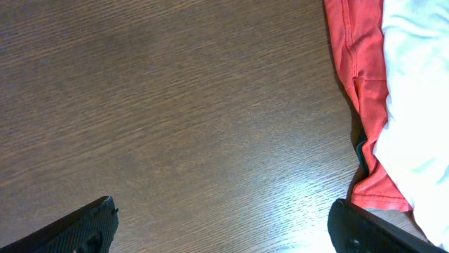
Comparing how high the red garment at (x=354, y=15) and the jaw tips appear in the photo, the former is higher.
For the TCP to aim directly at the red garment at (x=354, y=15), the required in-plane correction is 130 mm right and 78 mm up.
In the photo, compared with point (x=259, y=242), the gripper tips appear higher.
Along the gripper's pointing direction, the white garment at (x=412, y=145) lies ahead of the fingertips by 132 mm.
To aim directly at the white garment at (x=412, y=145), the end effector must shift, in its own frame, down.
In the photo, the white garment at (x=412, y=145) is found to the right of the gripper.
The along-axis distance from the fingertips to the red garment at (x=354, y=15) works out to 178 mm.
